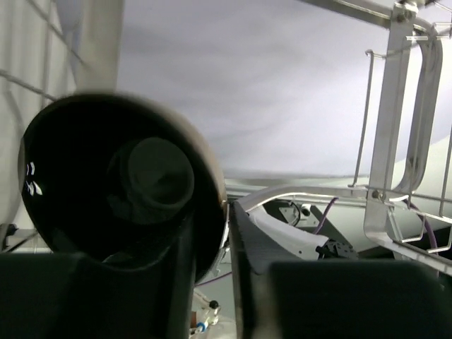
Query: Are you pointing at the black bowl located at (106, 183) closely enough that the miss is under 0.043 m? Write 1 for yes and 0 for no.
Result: 0
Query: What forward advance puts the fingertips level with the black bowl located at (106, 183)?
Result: Roughly 0.023 m.
